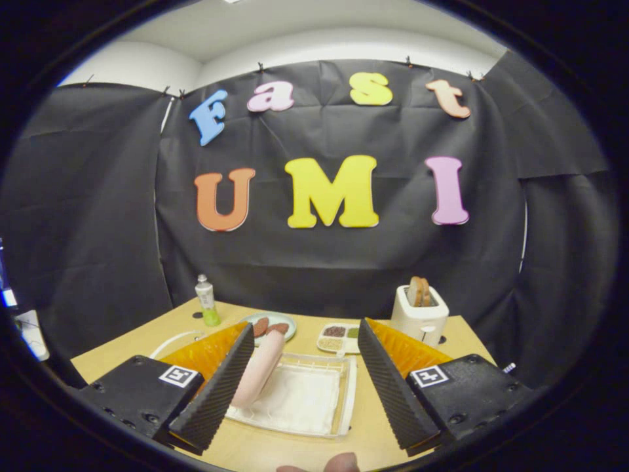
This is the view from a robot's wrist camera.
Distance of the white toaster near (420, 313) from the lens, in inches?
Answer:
The depth is 17.3 inches.
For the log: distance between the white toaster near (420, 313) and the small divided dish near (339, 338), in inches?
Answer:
I get 10.1 inches.
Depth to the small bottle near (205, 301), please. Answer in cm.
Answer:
The depth is 59.2 centimeters.
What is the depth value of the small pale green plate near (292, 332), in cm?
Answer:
Approximately 58.1 centimeters.
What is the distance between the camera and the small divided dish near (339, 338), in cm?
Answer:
That's 55.6 centimeters.
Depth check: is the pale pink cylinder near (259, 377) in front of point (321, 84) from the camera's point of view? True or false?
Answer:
true
